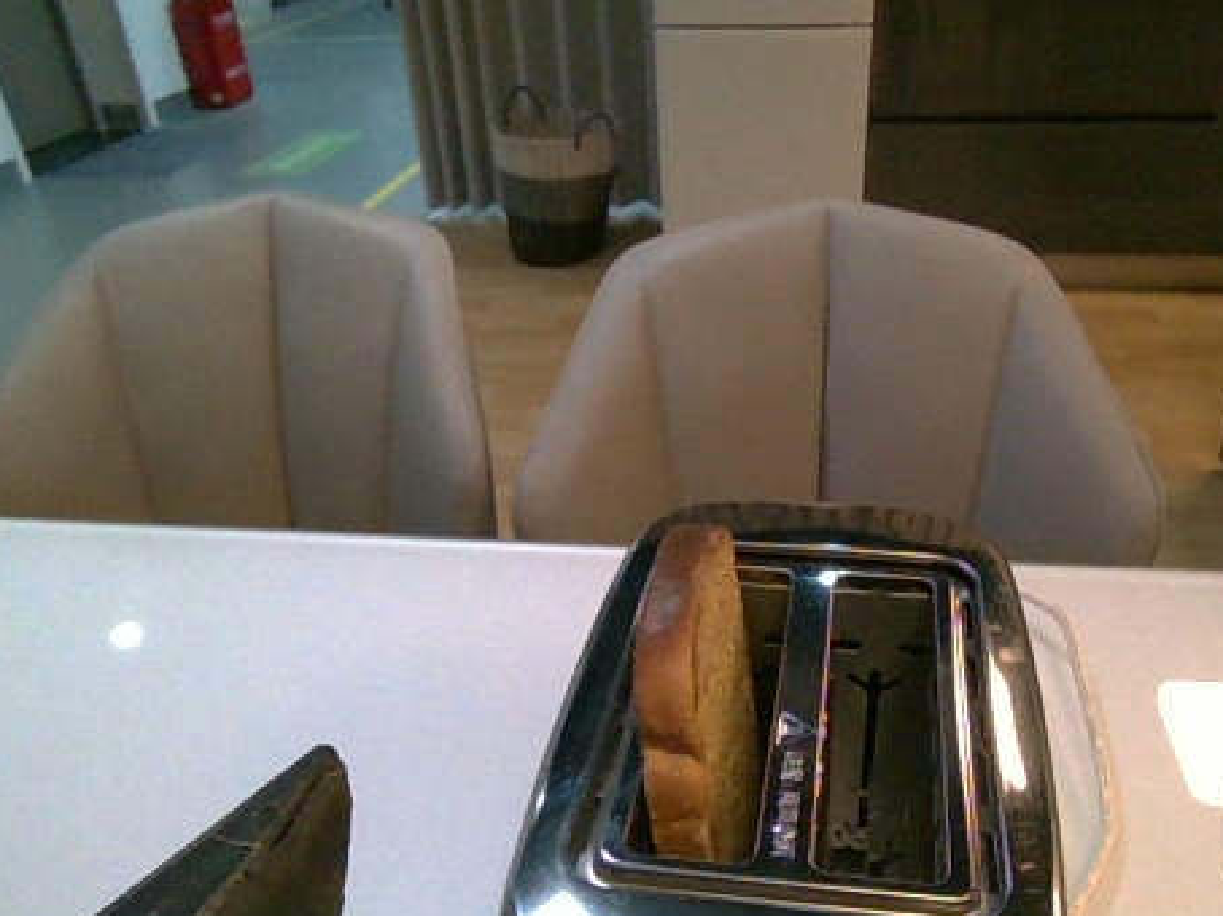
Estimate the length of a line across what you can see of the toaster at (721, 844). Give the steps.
Physical size ≈ 15.2 cm
Edge pixels: (518, 844), (1060, 844)
Size in pixels = 1060 - 518 = 542 px
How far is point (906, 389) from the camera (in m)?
0.896
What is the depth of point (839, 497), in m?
0.940
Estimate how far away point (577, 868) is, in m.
0.294
